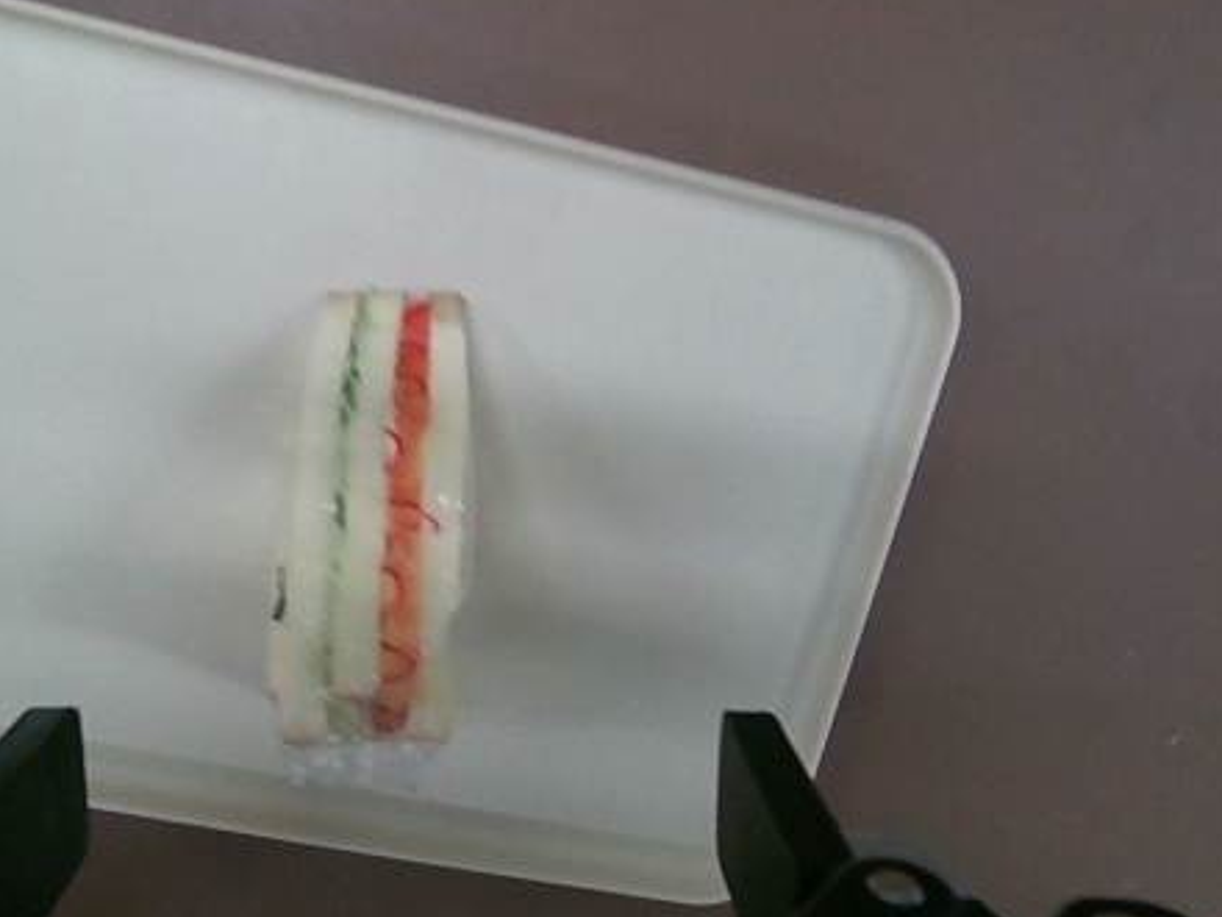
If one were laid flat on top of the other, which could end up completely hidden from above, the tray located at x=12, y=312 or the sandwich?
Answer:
the sandwich
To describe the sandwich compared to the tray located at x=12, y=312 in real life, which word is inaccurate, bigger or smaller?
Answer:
bigger
